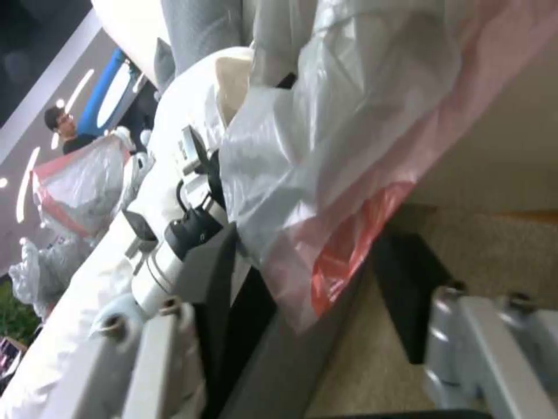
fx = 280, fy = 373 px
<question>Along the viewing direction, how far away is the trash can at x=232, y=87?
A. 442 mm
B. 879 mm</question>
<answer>A. 442 mm</answer>
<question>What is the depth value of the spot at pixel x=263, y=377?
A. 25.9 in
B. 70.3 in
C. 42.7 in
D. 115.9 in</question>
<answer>A. 25.9 in</answer>
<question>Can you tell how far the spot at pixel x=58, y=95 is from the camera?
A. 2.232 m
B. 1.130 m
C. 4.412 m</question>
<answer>C. 4.412 m</answer>
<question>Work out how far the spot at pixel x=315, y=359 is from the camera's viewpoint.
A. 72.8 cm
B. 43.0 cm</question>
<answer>A. 72.8 cm</answer>
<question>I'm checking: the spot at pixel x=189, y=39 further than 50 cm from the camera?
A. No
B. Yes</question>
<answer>B. Yes</answer>
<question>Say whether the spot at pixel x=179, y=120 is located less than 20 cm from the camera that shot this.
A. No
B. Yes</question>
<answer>A. No</answer>
